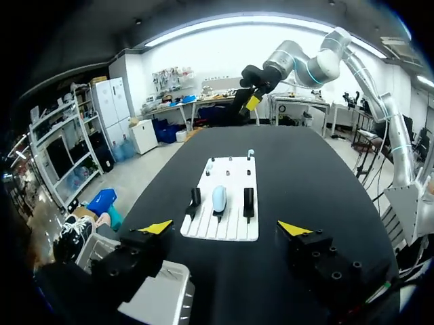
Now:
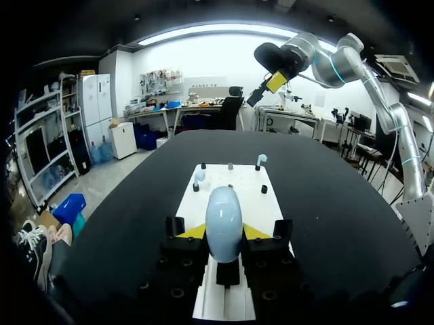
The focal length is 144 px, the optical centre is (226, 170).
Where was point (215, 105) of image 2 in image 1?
[229, 96]
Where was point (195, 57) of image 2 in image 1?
[203, 51]
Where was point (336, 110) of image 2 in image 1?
[347, 94]
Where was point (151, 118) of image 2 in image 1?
[169, 113]
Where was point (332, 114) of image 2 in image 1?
[343, 98]
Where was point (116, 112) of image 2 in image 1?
[134, 110]
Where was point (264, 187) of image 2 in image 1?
[248, 171]
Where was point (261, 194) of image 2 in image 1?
[246, 176]
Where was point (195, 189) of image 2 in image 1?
[207, 174]
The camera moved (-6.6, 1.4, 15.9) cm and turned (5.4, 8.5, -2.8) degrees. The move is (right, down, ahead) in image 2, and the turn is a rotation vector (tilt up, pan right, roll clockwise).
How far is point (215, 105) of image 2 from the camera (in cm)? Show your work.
In image 1: (229, 96)
Lens distortion: too large to triangulate
Estimated depth ≈ 233.4 cm
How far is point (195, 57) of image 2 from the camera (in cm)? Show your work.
In image 1: (203, 51)
Lens distortion: too large to triangulate
Estimated depth ≈ 232.1 cm
